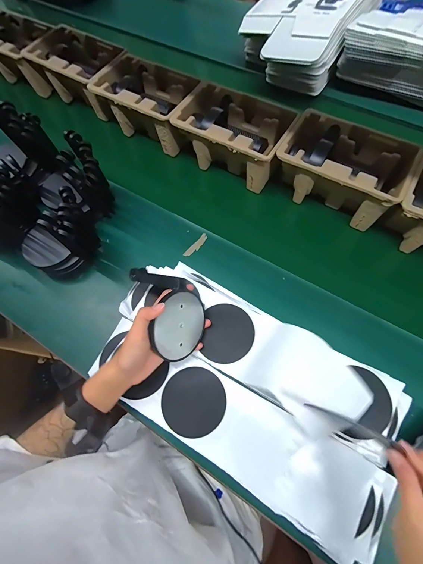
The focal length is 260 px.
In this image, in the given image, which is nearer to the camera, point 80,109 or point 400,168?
point 400,168

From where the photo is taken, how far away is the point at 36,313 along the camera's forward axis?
0.491 meters

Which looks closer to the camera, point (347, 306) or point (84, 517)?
point (84, 517)

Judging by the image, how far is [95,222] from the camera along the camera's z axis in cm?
55.1

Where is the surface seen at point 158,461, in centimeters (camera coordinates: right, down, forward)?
(-7.5, 25.5, 37.4)

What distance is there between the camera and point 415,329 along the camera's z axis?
57.5 cm

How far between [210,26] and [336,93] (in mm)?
987

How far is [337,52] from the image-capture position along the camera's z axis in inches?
25.68

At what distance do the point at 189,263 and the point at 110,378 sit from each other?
256mm

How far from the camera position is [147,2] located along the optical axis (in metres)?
1.081

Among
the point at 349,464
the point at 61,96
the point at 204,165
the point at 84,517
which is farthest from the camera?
the point at 61,96

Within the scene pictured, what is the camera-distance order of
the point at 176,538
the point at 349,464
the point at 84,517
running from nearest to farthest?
1. the point at 84,517
2. the point at 176,538
3. the point at 349,464

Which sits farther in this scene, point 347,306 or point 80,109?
point 80,109

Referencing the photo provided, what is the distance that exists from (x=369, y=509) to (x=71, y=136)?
710 mm

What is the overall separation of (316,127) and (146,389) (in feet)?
1.876

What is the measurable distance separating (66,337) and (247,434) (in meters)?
0.344

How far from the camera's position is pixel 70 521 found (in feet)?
0.715

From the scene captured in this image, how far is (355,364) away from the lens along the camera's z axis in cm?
39.6

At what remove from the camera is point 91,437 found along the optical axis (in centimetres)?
31.0

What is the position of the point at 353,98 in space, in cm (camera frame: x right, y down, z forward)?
(37.9, -49.0, 70.4)

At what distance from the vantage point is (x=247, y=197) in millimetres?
646

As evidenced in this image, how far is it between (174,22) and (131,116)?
977 millimetres

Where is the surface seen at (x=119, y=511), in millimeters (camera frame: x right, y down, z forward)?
(-85, 212, 244)
